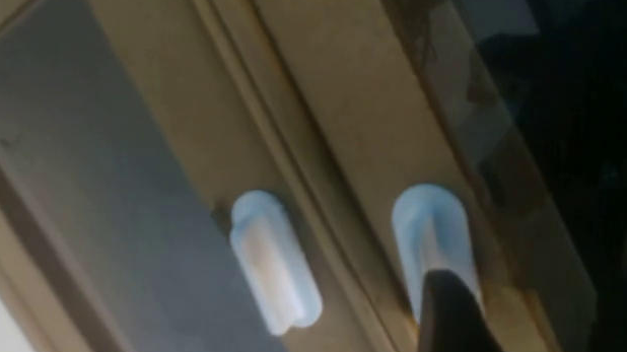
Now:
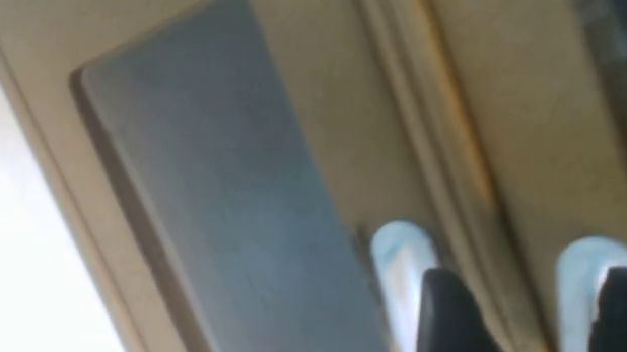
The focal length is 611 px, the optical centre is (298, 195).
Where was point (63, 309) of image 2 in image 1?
out of view
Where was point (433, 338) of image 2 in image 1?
on the gripper
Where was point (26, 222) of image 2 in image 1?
out of view
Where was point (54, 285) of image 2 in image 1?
out of view
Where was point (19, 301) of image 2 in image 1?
out of view
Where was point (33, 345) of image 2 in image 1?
out of view
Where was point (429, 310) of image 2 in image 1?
on the gripper
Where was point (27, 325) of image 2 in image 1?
out of view
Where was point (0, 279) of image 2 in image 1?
out of view
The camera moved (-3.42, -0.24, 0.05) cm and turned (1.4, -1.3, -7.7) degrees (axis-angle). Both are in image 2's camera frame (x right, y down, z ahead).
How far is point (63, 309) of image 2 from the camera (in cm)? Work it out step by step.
Same point in image 1: out of view, so can't triangulate
Depth ≈ 22.0 cm
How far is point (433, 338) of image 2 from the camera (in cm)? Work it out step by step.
Same point in image 1: it moves with the camera, so can't triangulate
Depth ≈ 8.2 cm
